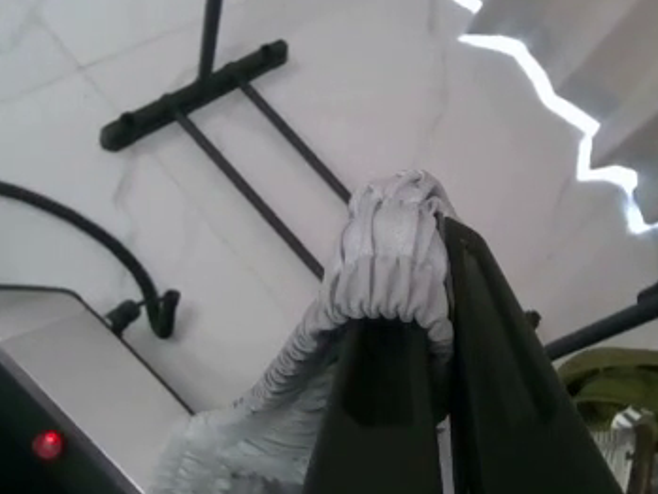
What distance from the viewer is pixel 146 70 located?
1163 mm

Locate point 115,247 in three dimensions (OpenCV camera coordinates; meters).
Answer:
(-0.338, 0.002, 0.997)

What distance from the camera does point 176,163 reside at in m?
1.096

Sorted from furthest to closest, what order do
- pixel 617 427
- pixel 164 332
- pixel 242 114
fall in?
pixel 242 114 → pixel 164 332 → pixel 617 427

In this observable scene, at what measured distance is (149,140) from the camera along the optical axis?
109.9cm

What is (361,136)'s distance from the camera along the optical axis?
1.239 metres

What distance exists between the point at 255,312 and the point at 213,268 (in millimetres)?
101

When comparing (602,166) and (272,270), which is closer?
(272,270)

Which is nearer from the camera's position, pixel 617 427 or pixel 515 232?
pixel 617 427

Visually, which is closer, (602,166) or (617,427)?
(617,427)

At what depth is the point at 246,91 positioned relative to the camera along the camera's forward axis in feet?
3.910

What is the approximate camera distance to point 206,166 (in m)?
1.109

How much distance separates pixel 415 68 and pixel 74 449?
103.7cm

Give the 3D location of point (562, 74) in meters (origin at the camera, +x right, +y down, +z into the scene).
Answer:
(0.535, -0.394, 1.352)

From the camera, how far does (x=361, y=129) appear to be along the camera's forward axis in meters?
1.246

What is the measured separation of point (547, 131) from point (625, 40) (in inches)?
9.88

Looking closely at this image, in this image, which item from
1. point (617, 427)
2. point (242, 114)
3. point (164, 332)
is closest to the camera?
point (617, 427)

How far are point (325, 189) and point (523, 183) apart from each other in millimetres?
451

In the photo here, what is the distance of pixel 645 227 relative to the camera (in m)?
1.329

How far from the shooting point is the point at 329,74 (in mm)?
1278

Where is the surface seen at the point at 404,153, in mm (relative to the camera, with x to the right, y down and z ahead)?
(158, -192, 1250)

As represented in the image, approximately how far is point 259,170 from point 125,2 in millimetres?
437

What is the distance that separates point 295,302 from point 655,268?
2.693 feet
